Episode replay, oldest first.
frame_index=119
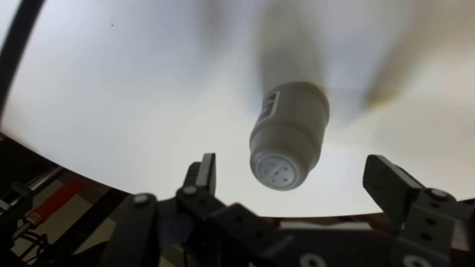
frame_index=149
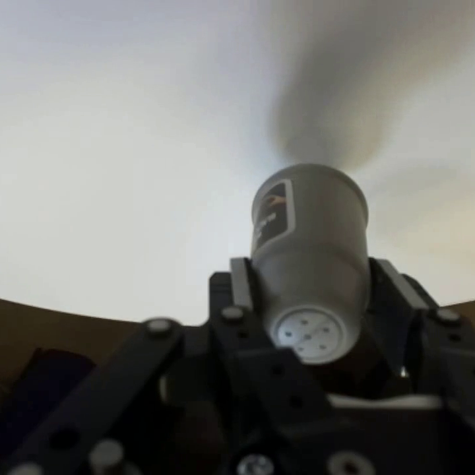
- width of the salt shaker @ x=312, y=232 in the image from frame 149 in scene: 0.037 m.
